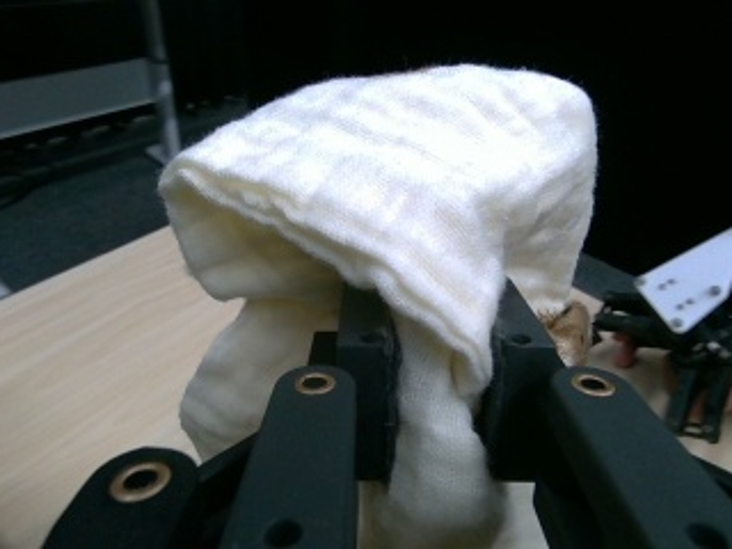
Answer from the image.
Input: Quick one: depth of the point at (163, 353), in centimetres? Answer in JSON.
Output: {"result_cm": 41.6}
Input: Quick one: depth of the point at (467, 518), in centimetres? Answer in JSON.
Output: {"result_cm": 8.3}
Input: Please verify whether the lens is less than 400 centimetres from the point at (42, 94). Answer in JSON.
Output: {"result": true}
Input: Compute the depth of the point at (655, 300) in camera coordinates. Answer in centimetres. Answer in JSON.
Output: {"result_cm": 36.1}
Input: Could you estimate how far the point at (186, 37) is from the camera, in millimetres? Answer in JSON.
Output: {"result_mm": 1986}
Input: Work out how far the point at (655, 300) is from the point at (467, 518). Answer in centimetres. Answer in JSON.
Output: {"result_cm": 34.2}
